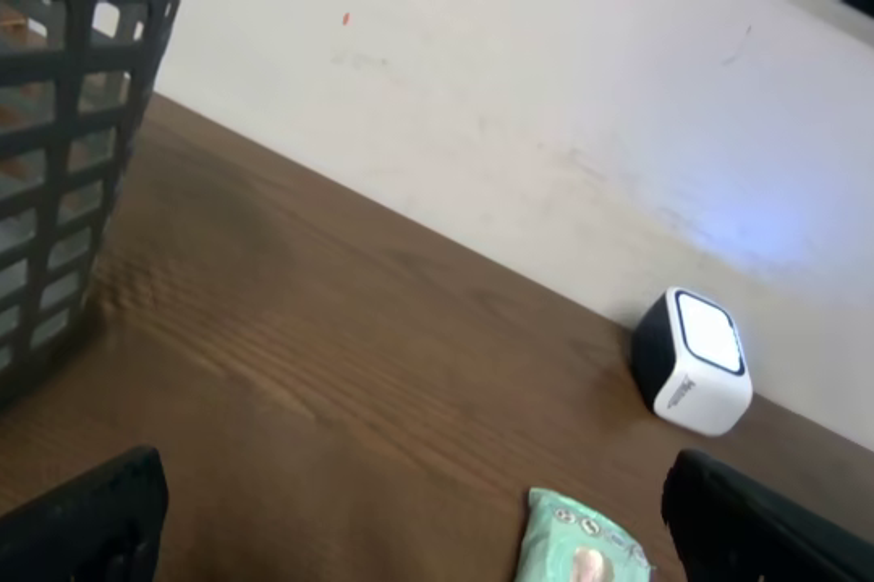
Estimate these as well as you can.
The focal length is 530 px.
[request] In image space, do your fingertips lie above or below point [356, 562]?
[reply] Above.
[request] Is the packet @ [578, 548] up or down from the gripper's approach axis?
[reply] Down.
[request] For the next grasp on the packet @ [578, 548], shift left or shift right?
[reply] Right.
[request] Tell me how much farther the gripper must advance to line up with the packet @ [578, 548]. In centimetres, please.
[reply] 12.3 cm.
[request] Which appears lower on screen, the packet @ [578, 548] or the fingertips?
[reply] The packet @ [578, 548].
